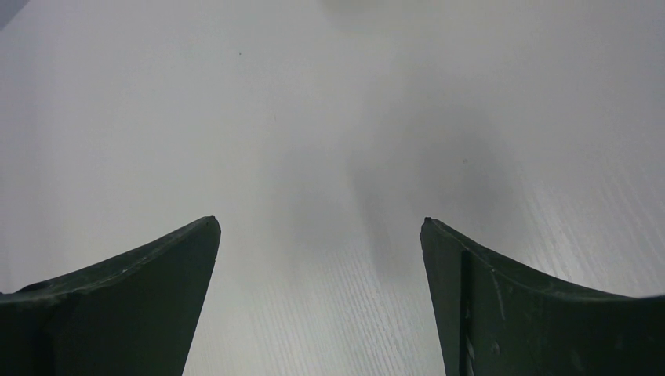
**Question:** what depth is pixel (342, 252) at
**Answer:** 227 millimetres

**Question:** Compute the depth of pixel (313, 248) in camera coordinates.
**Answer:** 236 millimetres

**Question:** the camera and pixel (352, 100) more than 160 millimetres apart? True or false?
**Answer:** true

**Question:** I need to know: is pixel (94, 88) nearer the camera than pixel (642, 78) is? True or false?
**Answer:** false

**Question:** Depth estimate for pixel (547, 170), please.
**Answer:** 182 millimetres

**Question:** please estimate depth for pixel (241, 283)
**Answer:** 258 millimetres

